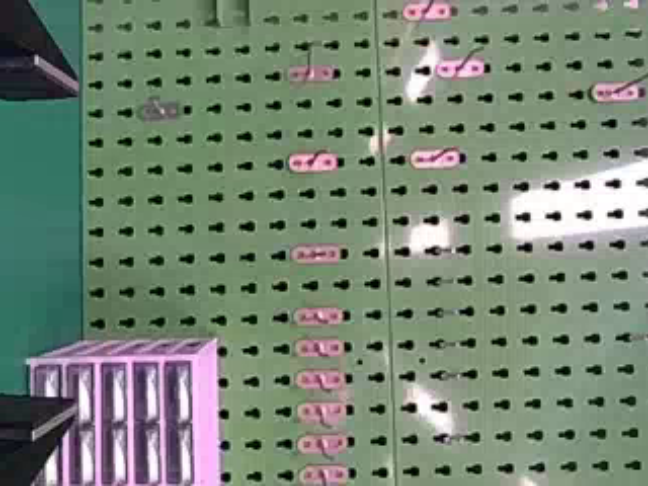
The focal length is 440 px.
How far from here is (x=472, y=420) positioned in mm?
718

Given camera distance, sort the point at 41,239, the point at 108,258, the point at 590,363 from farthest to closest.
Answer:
the point at 590,363 > the point at 108,258 > the point at 41,239

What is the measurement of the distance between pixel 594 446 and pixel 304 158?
650 millimetres

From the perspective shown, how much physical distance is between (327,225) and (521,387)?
0.405 m

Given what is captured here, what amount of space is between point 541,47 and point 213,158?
57.6 cm

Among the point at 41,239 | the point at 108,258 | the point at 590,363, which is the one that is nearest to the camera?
the point at 41,239

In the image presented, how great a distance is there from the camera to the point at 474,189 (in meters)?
0.741

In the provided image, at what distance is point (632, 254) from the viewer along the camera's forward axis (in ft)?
2.479

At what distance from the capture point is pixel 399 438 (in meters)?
0.707

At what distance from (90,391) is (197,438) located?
14.8 centimetres

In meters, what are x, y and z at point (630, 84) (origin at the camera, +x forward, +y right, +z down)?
(0.742, 0.484, -0.252)

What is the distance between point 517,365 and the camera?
0.730 m

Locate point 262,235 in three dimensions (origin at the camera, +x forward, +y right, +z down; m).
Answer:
(0.708, -0.102, -0.011)

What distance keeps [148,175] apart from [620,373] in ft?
2.713

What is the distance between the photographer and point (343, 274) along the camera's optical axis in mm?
715

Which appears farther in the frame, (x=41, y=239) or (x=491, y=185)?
(x=491, y=185)

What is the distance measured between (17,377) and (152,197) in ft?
1.069

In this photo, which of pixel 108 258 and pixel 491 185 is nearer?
pixel 108 258

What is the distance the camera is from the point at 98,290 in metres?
0.688

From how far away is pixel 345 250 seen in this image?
73.8cm

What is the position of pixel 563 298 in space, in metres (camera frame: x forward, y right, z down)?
(0.742, 0.384, 0.090)

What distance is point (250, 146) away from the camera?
714mm

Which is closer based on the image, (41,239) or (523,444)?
(41,239)
